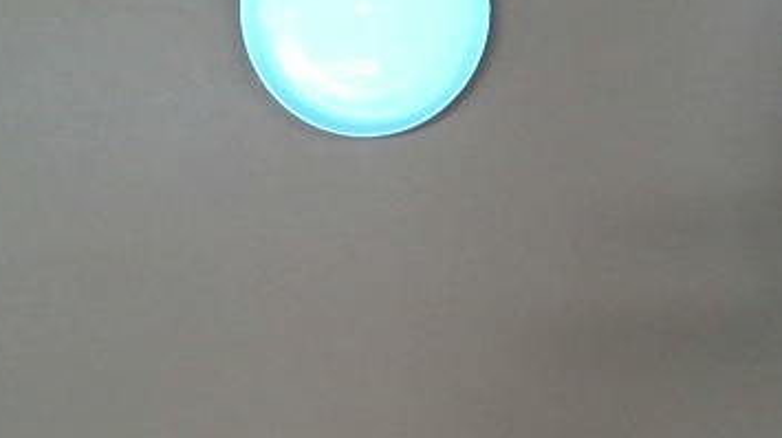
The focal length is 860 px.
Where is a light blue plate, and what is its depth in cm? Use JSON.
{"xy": [364, 3], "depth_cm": 63.9}
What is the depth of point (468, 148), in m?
0.65
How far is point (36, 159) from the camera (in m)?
0.67
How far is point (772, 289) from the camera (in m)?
0.66
